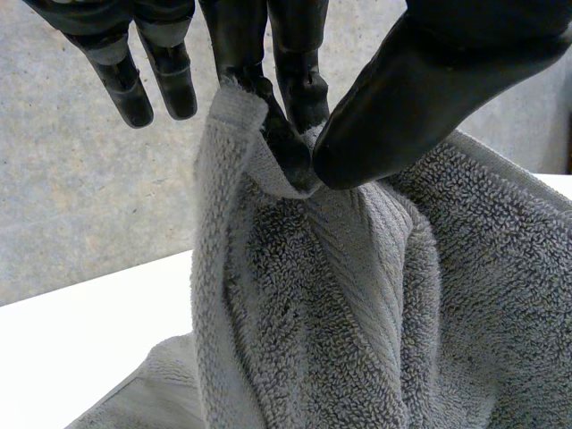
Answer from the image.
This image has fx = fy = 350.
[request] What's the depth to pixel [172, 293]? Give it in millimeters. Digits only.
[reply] 522
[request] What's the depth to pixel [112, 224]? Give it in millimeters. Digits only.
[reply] 616
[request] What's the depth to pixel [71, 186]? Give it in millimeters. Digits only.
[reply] 579
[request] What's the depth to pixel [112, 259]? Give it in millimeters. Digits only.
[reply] 624
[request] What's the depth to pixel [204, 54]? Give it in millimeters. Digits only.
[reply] 641
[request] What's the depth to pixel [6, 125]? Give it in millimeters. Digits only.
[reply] 529
